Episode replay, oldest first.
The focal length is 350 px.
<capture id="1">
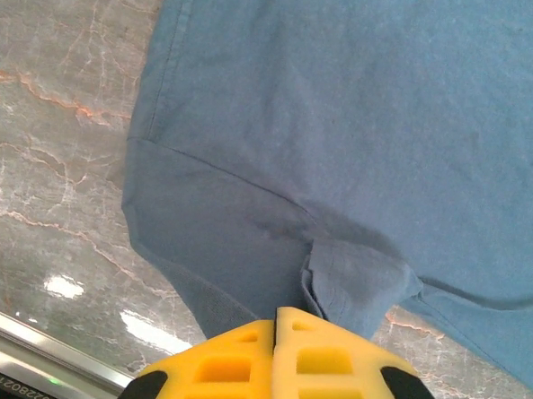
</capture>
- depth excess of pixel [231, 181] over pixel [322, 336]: 152 mm
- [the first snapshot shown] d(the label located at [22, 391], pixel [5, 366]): 17 mm
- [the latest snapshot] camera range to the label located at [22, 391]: 204 mm
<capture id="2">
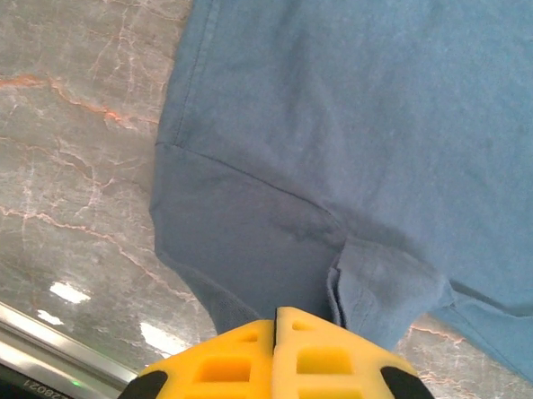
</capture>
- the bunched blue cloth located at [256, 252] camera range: 230 mm
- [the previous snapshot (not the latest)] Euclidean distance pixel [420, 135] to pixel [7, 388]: 308 mm
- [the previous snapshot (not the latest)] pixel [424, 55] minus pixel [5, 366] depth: 56 mm
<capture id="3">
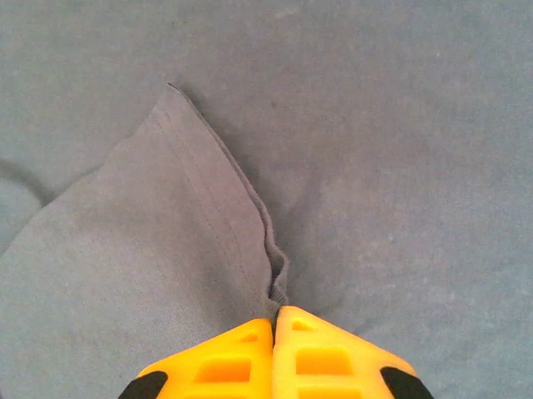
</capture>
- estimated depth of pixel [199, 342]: 173 mm
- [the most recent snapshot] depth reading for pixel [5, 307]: 195 mm
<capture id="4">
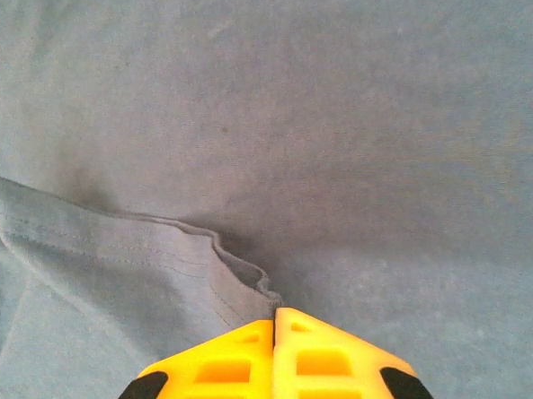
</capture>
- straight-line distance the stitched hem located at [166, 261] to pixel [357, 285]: 83 mm
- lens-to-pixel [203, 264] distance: 152 mm
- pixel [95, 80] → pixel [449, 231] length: 167 mm
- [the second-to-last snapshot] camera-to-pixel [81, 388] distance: 191 mm
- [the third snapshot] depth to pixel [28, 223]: 187 mm
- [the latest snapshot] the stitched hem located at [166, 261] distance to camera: 159 mm
